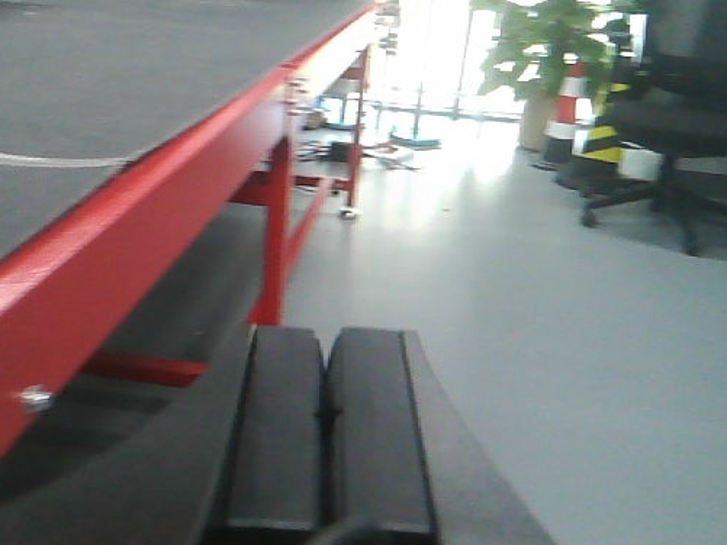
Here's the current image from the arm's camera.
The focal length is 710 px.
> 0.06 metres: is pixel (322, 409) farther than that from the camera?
Yes
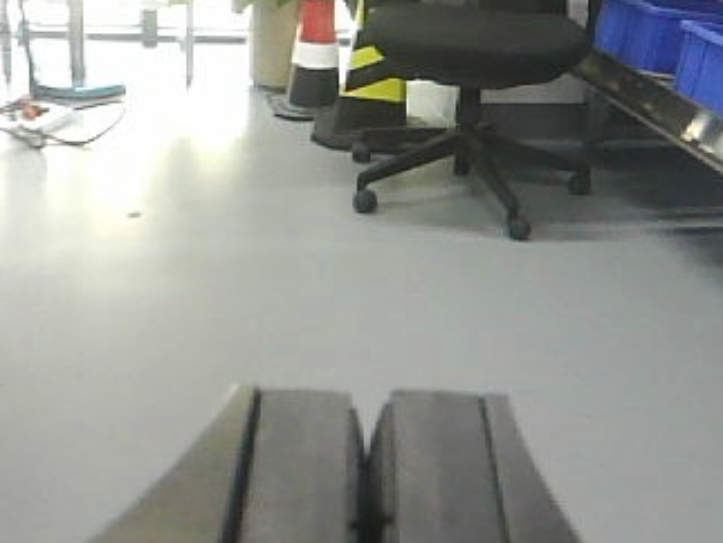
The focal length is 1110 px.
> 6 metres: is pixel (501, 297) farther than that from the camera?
No
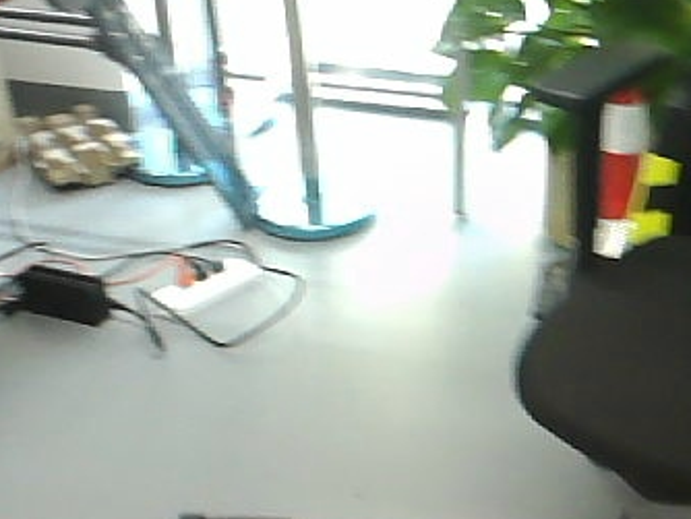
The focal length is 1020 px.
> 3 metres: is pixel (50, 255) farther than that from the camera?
No
